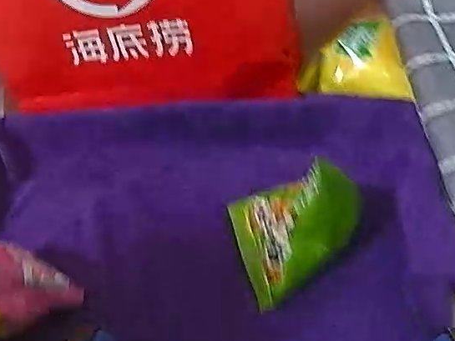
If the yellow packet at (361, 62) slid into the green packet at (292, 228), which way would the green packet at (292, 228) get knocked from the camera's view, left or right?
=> left
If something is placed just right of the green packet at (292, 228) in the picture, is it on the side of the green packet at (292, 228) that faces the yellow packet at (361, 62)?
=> yes
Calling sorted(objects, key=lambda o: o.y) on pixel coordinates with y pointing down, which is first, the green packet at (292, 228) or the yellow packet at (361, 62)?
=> the yellow packet
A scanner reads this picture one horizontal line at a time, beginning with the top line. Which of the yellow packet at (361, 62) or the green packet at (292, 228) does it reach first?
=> the yellow packet
